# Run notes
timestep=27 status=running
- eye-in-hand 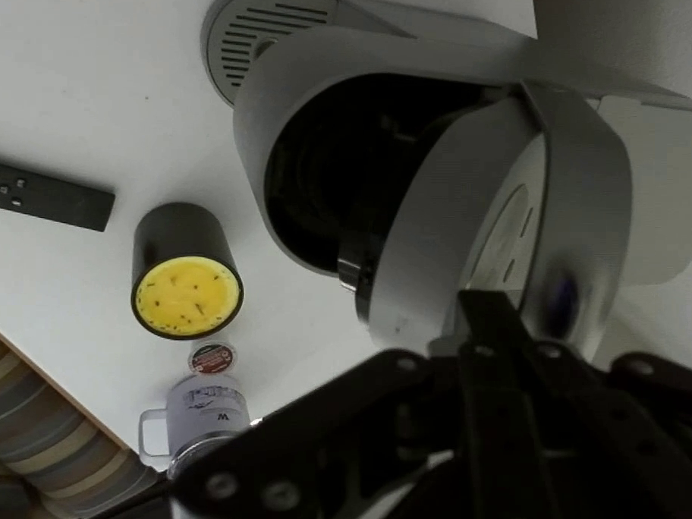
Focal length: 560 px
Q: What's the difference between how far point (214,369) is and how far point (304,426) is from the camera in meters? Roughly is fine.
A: 0.50
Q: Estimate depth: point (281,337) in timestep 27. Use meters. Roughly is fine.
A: 0.67
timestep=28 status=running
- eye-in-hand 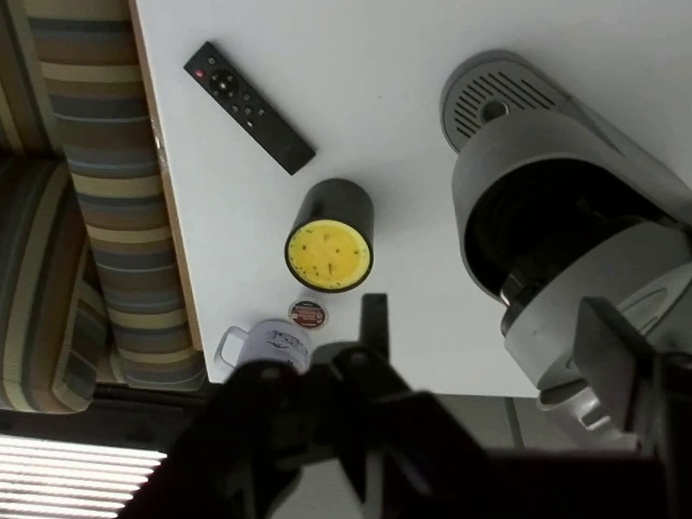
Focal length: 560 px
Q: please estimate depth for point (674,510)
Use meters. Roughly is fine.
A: 0.07
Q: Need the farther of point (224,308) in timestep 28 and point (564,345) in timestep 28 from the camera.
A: point (224,308) in timestep 28
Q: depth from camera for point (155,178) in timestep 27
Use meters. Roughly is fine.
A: 0.53
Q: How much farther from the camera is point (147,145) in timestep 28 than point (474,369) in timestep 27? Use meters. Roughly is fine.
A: 0.59
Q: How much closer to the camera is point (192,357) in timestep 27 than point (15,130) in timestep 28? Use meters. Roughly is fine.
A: 0.34
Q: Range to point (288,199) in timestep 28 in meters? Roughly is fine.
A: 0.65
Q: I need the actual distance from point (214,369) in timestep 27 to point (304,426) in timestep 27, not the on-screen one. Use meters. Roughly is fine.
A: 0.53
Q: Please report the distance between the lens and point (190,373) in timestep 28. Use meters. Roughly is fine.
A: 0.89
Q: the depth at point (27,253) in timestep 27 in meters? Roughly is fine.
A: 0.53
